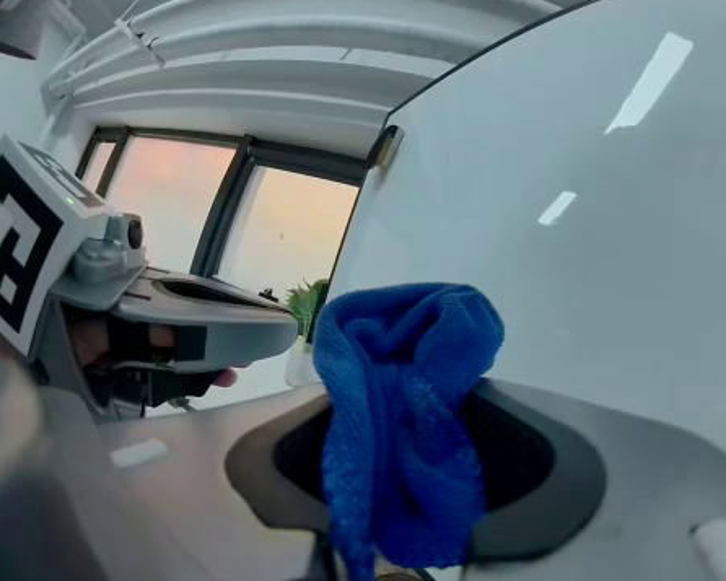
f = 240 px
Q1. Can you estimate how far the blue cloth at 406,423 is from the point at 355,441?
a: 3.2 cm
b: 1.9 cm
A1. b

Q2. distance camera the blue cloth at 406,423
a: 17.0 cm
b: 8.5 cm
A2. b

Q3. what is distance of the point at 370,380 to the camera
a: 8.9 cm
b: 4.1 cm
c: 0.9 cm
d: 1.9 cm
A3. a

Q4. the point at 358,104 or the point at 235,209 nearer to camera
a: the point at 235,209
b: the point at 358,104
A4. b

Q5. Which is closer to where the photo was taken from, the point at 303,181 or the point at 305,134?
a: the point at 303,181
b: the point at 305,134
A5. b

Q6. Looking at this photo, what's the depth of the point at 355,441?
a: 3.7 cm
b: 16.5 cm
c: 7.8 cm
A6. c

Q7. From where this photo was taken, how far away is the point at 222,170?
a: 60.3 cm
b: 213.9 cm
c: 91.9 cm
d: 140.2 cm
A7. d

